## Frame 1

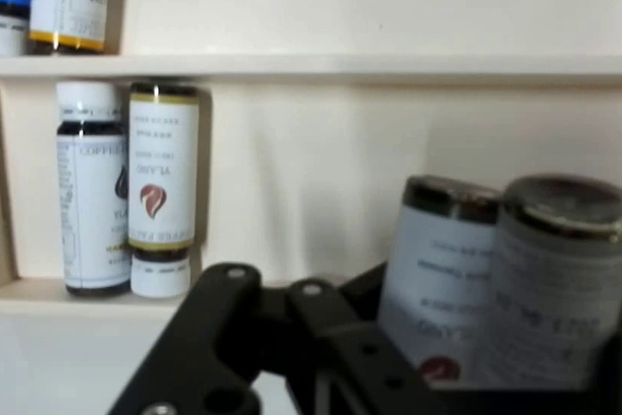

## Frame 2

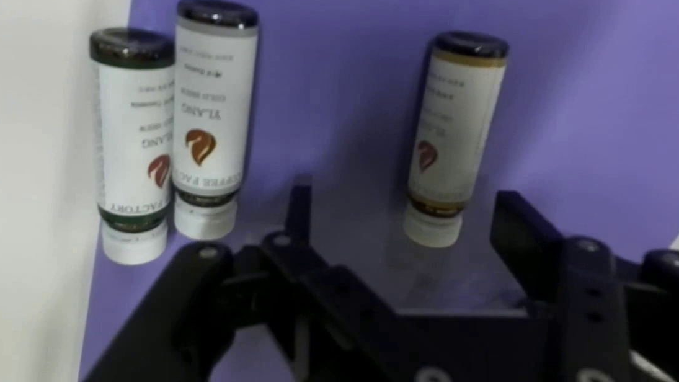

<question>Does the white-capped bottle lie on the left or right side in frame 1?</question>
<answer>left</answer>
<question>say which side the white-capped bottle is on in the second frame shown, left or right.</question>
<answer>right</answer>
